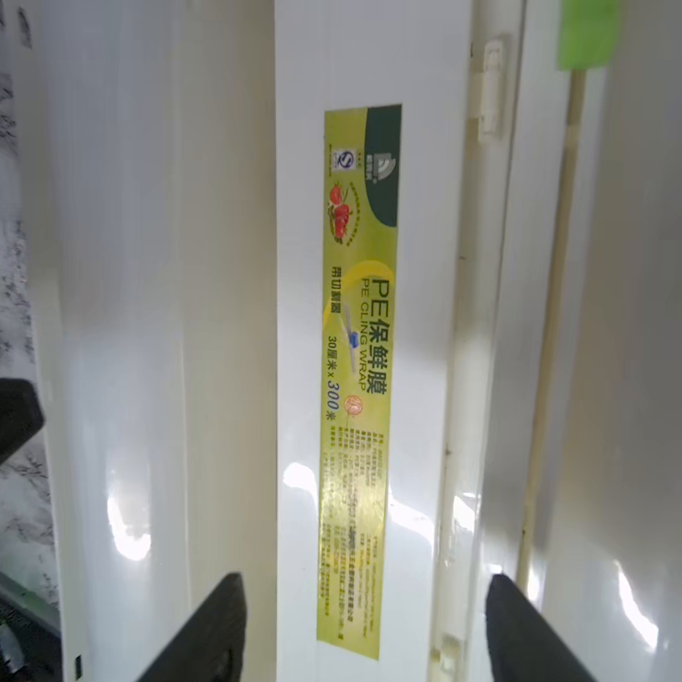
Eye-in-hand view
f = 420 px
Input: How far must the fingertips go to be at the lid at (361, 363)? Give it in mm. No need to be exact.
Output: 61 mm
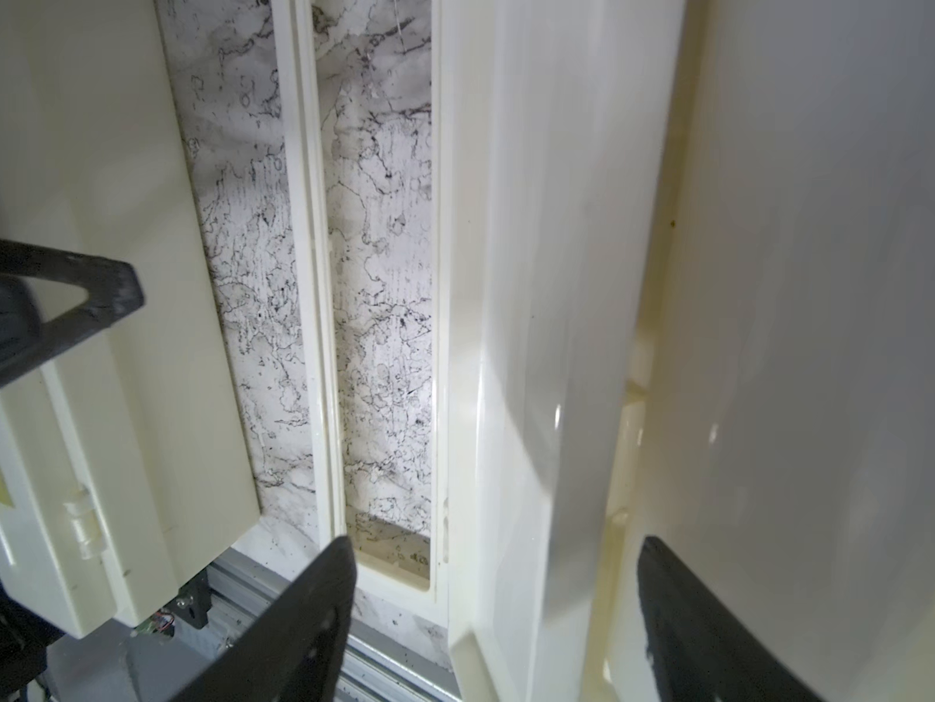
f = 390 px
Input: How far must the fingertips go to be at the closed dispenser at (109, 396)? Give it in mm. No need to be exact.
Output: 209 mm
